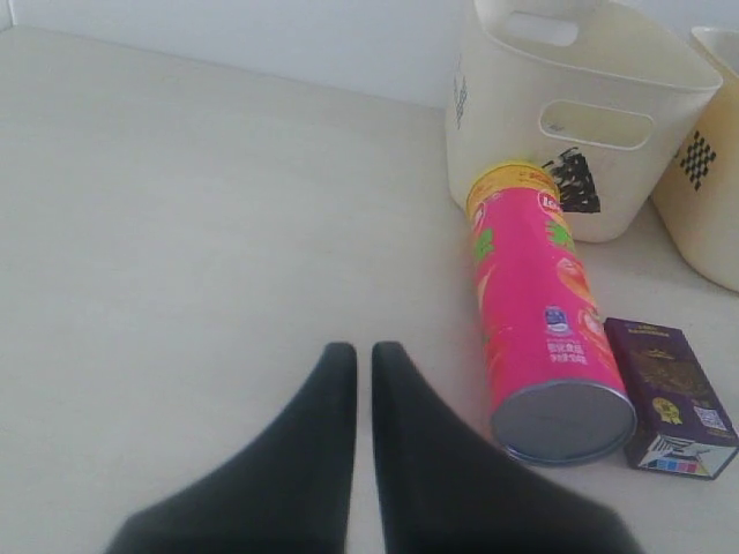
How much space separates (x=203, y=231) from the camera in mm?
413

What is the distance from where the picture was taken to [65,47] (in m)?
0.62

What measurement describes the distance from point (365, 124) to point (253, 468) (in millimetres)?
553

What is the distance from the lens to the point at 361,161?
53.4 centimetres

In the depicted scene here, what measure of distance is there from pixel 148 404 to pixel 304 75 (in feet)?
1.50

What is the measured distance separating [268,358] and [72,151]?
0.27m

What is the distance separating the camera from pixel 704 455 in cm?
29.4

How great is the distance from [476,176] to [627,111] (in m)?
0.12

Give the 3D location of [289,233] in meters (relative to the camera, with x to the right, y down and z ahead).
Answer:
(-0.059, -0.013, 0.426)

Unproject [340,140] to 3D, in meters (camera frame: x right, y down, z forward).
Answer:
(-0.027, -0.109, 0.558)

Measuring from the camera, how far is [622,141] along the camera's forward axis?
0.46 metres

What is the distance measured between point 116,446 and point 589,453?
0.24 m

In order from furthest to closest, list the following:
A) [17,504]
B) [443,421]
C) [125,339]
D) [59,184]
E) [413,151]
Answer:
1. [413,151]
2. [59,184]
3. [125,339]
4. [17,504]
5. [443,421]

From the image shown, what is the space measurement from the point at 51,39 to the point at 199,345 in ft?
1.59

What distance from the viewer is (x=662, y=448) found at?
288 mm

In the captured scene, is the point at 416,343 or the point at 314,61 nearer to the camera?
the point at 416,343

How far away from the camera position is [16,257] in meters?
0.36

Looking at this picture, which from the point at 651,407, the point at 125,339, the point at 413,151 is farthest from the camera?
the point at 413,151

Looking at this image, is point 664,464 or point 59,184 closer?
point 664,464

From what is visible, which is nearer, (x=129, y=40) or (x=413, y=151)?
(x=413, y=151)

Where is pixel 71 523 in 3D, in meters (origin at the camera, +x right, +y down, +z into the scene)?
(-0.126, 0.116, 0.245)

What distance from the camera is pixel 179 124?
532 mm

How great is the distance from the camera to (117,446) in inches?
10.82
